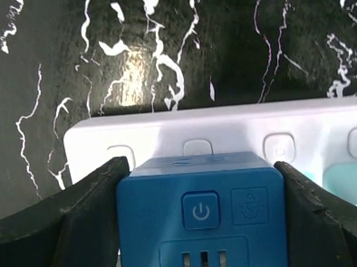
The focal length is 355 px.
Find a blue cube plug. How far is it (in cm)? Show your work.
Location: (202, 254)
Edges: (121, 251), (285, 240)
Size in pixels = sqrt((285 - 121)^2 + (251 - 240)^2) = 164 px
Real size: about 5.6 cm
Depth = focal length * real size / size in pixels = 355 * 5.6 / 164 = 12.1 cm
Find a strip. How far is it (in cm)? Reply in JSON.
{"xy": [279, 133], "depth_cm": 17.6}
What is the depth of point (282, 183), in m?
0.122
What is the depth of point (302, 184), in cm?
11.8
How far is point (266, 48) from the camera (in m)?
0.196
